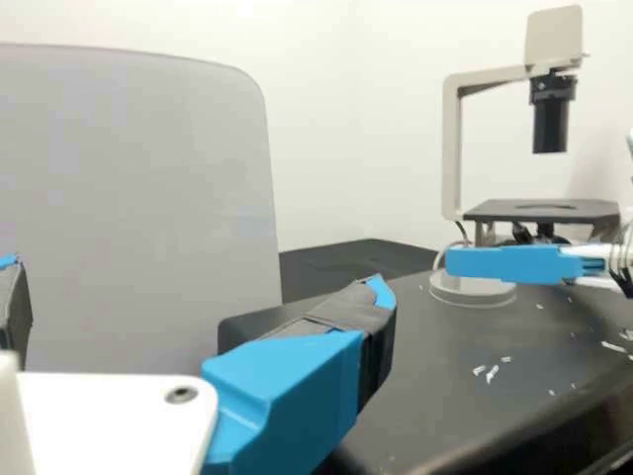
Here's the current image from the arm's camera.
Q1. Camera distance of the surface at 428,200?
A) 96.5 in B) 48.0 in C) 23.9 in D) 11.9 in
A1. B) 48.0 in

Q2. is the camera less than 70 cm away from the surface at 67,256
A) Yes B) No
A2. A) Yes

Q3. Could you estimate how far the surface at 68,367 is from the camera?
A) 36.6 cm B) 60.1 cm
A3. A) 36.6 cm

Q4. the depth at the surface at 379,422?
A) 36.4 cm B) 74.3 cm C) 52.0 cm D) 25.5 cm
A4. D) 25.5 cm

